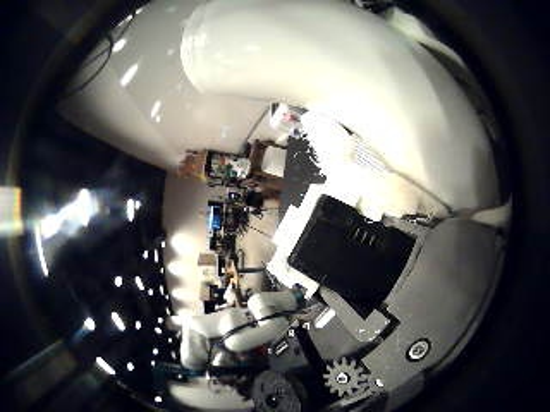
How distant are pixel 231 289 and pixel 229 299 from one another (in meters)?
0.172

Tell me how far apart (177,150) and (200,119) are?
1.495 metres

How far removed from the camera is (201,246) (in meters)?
5.428

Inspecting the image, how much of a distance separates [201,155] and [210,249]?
191.45 inches

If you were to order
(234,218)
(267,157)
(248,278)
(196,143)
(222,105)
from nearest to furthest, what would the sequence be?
(222,105)
(267,157)
(196,143)
(248,278)
(234,218)

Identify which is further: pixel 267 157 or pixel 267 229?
pixel 267 229

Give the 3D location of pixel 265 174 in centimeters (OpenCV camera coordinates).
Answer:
(-8.6, -33.6, 148.0)

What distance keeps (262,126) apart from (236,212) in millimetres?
4014

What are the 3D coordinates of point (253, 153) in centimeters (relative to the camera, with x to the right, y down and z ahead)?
(-22.5, -57.4, 143.5)

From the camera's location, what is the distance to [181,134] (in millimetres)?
1474

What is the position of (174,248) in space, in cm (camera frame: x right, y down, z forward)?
(-460.1, 210.4, 494.0)

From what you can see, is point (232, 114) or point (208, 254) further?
point (208, 254)

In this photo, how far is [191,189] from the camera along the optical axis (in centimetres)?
544.4

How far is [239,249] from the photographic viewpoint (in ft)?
15.234

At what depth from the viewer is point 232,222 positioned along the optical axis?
478.2cm

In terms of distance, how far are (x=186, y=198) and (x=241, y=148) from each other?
4.971m

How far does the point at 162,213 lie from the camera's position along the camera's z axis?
493.0cm

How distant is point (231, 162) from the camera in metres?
1.371

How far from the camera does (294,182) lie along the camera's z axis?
70.4cm

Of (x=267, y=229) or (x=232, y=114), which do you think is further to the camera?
(x=267, y=229)

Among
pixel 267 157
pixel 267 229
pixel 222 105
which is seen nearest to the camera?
pixel 222 105

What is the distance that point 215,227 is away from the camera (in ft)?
15.127

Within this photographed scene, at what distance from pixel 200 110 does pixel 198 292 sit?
7164 mm
